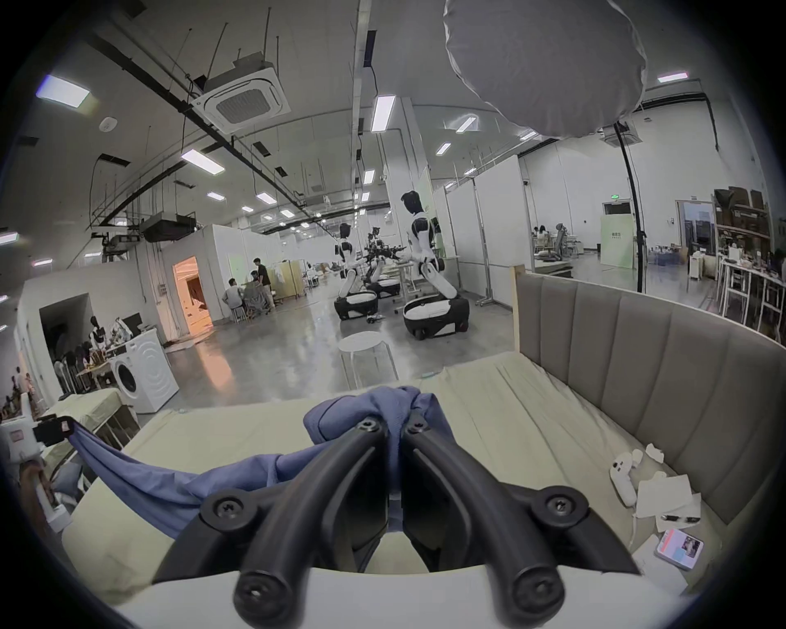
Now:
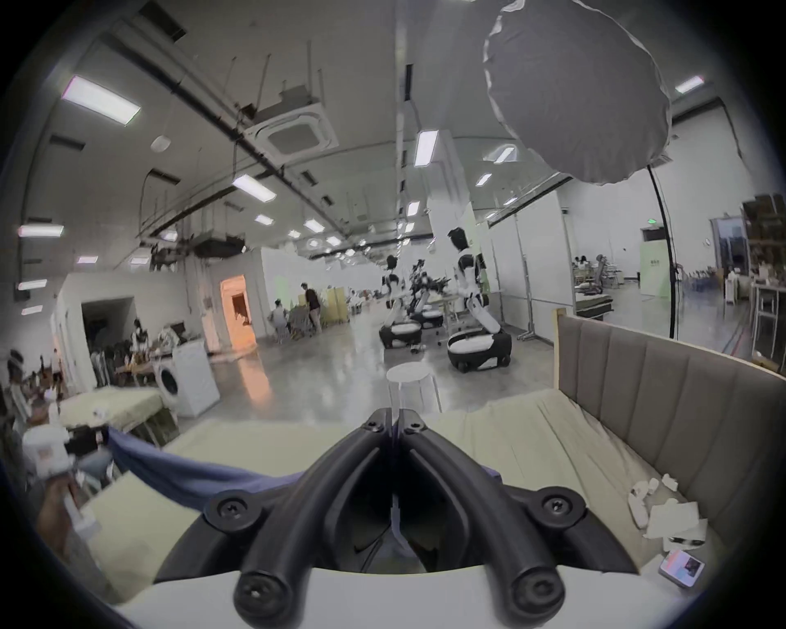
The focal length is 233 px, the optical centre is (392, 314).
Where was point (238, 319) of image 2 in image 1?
[194, 304]
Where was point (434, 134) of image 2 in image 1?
[391, 99]
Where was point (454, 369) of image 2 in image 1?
[411, 336]
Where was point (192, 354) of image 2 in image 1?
[146, 344]
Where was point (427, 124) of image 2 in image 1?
[384, 88]
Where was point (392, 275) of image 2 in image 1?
[345, 244]
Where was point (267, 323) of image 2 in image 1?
[222, 304]
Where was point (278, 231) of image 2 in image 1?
[230, 207]
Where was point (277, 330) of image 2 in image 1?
[233, 311]
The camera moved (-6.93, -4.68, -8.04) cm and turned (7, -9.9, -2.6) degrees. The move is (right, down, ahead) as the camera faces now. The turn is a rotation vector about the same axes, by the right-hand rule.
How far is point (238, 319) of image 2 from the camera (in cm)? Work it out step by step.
In image 1: (194, 304)
Lens distortion: too large to triangulate
Estimated depth ≈ 691.4 cm
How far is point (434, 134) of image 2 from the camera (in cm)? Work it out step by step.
In image 1: (391, 99)
Lens distortion: too large to triangulate
Estimated depth ≈ 302.5 cm
